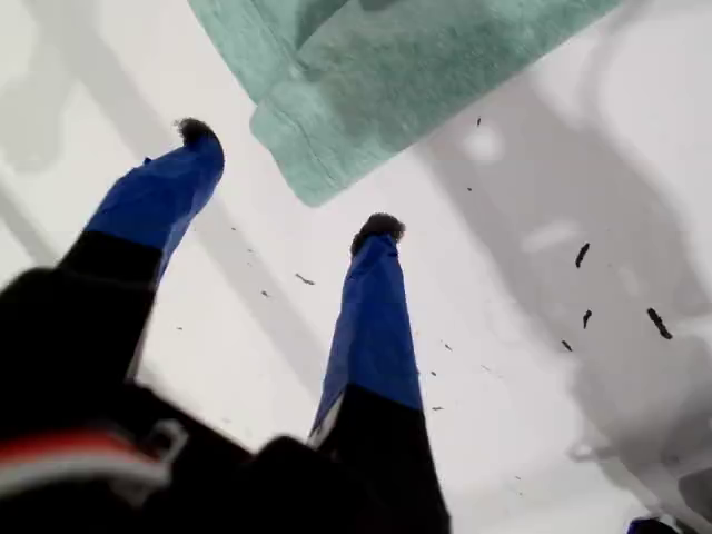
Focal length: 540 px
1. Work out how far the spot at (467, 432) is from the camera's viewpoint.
29.1cm
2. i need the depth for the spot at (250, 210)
27.4cm
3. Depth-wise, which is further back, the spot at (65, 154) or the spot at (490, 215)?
the spot at (65, 154)
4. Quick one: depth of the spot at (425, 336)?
26.7cm
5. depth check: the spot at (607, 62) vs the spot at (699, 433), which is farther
the spot at (699, 433)
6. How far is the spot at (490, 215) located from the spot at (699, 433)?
12.8cm
